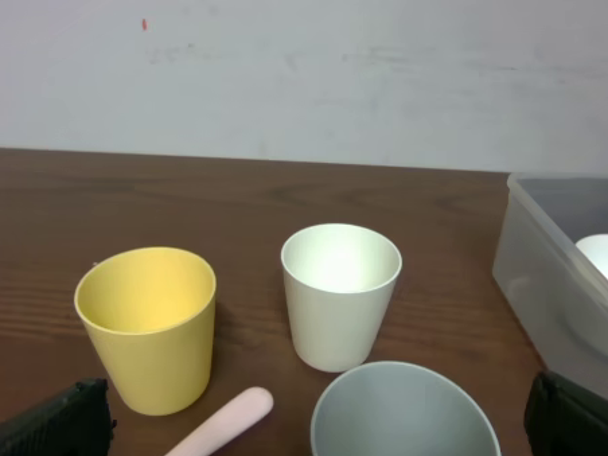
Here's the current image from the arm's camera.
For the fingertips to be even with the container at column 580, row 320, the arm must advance 6 inches.
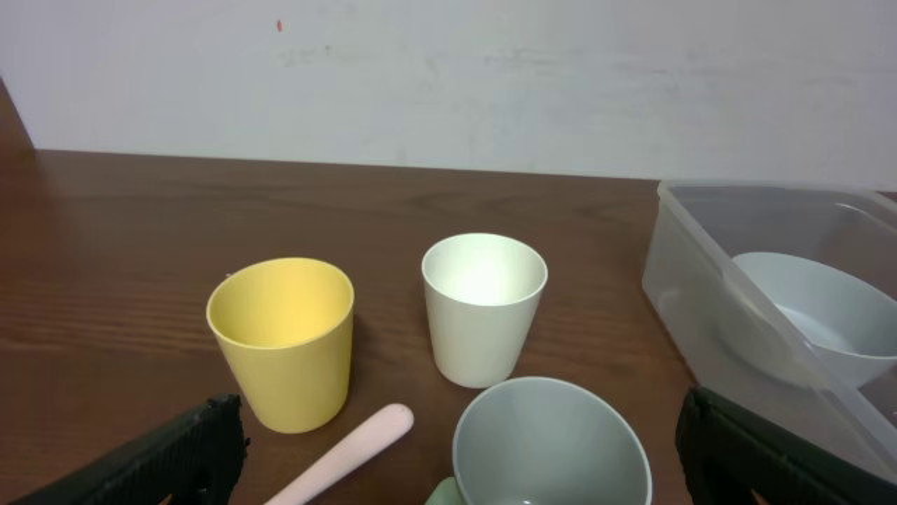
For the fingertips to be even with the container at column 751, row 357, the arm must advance 5 inches.
